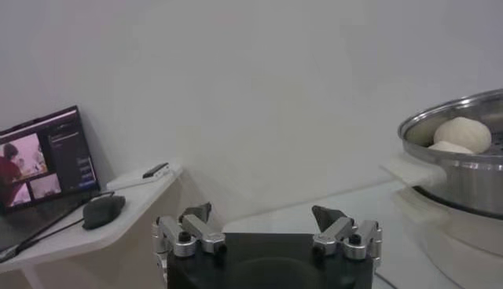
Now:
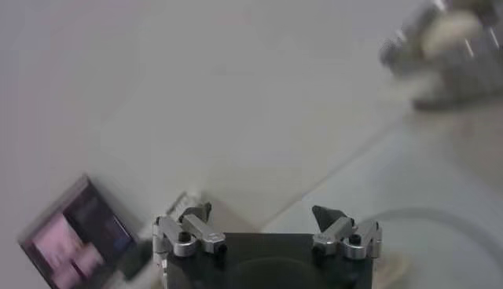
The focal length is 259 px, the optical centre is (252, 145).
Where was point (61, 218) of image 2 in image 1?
[33, 134]
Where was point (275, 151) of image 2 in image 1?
[265, 160]
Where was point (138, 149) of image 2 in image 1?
[139, 103]
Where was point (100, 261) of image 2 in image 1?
[56, 192]
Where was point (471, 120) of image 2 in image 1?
[451, 222]
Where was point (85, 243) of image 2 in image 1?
[47, 168]
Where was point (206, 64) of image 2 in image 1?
[239, 54]
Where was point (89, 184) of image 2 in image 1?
[77, 113]
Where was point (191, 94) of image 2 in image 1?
[212, 76]
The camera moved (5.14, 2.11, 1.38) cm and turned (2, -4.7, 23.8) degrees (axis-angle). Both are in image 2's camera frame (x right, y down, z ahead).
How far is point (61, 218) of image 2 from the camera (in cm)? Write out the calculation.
Match in image 1: (33, 134)
Lens distortion: small
With the camera's turn undone = (33, 134) rotated by (-2, 4.7, -23.8) degrees = (81, 223)
Shift in x = 81 - 61 = 20 px
Pixels from centre = 81 - 252 = -171 px
Depth = (focal length × move right - pixels from centre × move ahead) / shift = (259 × 5.14 - (-171) × 1.38) / 20 = (1331.26 - (-235.98)) / 20 = 1567.24 / 20 = 78.4 cm
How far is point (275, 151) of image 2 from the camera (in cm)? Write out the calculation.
Match in image 1: (265, 160)
Lens distortion: small
With the camera's turn undone = (265, 160) rotated by (-2, 4.7, -23.8) degrees = (293, 158)
Shift in x = 293 - 275 = 18 px
Pixels from centre = 293 - 252 = 41 px
Depth = (focal length × move right - pixels from centre × move ahead) / shift = (259 × 5.14 - 41 × 1.38) / 18 = (1331.26 - 56.58) / 18 = 1274.68 / 18 = 70.8 cm
